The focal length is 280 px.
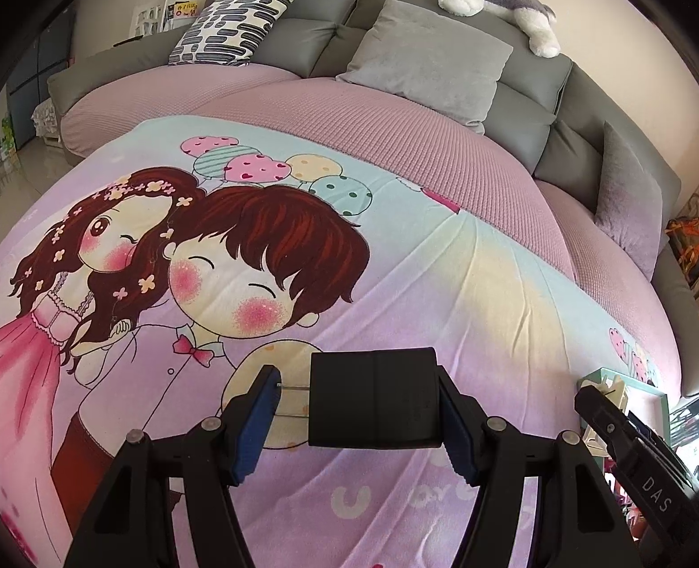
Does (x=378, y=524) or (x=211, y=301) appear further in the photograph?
(x=211, y=301)

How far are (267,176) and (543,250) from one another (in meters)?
0.387

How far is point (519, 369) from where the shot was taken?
0.178 m

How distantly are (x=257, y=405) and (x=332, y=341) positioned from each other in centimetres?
7.8

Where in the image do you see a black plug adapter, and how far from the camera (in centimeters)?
(373,398), 9.1 centimeters

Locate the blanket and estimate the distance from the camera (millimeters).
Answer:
(441, 279), 209 millimeters

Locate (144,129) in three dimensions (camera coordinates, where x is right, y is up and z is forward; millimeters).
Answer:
(-282, 221, 256)

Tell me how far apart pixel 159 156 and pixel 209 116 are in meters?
0.179

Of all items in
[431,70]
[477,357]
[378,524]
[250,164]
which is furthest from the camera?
[431,70]

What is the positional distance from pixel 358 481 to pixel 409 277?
0.143m

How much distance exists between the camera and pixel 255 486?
0.331ft

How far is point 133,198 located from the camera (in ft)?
0.570

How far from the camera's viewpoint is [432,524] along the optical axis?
103mm

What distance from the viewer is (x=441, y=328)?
18.1 centimetres

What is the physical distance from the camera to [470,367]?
16.9 centimetres

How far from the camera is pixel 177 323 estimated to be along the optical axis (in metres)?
0.139

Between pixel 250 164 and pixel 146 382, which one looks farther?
pixel 250 164

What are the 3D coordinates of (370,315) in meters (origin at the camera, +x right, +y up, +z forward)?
(0.014, -0.020, 0.173)

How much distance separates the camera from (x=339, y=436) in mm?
83
